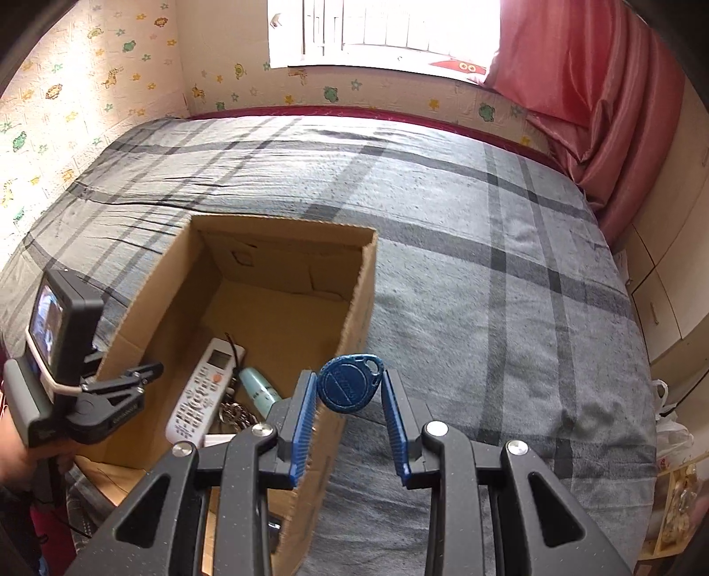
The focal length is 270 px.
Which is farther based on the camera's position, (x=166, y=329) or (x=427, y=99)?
(x=427, y=99)

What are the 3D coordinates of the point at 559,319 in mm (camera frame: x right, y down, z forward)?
(317, 19, 324)

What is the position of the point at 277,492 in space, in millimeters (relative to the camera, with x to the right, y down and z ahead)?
(-68, 177, 209)

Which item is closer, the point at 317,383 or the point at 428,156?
the point at 317,383

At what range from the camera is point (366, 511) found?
7.88 inches

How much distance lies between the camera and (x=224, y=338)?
0.306m

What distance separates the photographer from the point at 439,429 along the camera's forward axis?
0.249ft

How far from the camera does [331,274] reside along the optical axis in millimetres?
291

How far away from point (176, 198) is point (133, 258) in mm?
202

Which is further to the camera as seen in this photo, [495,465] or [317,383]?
[317,383]

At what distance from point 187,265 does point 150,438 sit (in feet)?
0.695

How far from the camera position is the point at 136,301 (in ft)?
0.682

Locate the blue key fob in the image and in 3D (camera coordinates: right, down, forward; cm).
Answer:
(350, 384), at (0.0, 3.5, 12.0)

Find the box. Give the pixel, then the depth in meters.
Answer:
[355,319], 0.193 meters

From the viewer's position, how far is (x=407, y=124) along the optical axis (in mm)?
699

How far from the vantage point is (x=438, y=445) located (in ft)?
0.230

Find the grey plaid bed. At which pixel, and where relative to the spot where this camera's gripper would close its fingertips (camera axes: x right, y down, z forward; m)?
(488, 266), offset (0.214, -0.099, 0.254)

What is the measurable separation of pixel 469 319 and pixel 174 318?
1.178ft

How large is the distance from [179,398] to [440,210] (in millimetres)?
509

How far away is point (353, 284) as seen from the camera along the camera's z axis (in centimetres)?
29.3
